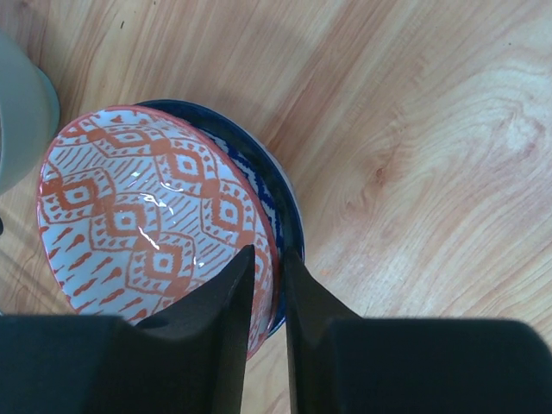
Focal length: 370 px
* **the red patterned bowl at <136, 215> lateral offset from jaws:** 0.066 m to the left
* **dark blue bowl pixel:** <291, 215>
